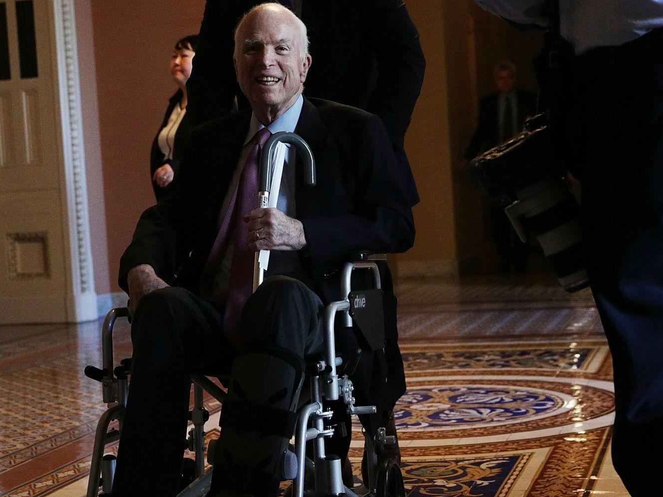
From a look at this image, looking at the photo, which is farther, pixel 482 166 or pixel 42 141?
pixel 42 141

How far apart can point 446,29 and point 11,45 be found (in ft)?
14.5

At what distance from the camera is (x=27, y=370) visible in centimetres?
511

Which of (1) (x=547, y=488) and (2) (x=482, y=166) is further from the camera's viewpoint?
(1) (x=547, y=488)

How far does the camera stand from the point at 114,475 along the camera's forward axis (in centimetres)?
185

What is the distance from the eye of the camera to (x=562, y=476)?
2.63 m

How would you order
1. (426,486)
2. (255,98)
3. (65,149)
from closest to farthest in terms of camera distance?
(255,98) → (426,486) → (65,149)

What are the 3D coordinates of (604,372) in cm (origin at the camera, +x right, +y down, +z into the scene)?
(106, 48, 418)

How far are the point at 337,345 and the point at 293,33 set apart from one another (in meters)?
0.62

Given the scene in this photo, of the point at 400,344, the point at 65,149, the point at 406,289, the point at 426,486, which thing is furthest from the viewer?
the point at 406,289

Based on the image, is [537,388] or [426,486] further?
[537,388]

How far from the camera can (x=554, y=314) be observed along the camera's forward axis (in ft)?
20.8

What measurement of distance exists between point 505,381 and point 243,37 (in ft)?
7.73

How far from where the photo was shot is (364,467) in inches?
88.6

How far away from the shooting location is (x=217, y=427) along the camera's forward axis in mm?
3423

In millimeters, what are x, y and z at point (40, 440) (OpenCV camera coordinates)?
(-926, 611, 3436)

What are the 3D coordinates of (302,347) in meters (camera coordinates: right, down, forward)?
(-0.05, 0.17, 1.82)

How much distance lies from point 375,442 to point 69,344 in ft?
13.8

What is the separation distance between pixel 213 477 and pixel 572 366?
9.64 feet

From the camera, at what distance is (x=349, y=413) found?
2.01 metres

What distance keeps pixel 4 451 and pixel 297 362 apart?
1.84 m

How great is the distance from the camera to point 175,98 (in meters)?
5.93

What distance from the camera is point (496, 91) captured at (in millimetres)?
10719
